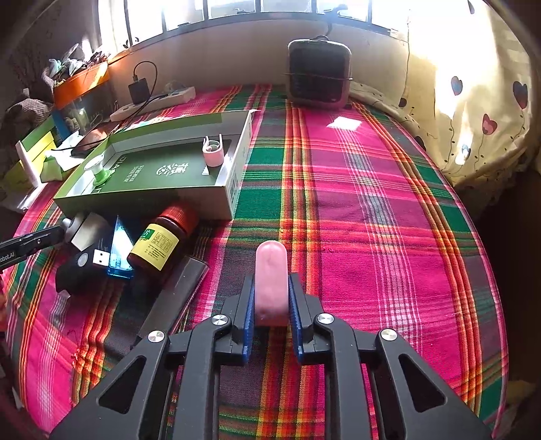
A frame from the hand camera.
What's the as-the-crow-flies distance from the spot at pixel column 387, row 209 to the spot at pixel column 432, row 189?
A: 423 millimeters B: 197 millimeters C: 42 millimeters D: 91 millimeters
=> D
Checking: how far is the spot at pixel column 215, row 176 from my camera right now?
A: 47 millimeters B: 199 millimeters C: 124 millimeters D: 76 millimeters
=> B
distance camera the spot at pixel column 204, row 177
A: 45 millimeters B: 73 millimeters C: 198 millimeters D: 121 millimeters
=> C
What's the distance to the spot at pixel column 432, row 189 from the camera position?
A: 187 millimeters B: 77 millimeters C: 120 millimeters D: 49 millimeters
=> A
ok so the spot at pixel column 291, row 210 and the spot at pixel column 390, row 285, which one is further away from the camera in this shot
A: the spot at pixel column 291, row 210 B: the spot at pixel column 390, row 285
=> A
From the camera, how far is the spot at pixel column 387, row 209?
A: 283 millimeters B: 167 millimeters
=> B
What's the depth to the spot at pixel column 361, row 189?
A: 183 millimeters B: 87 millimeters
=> A
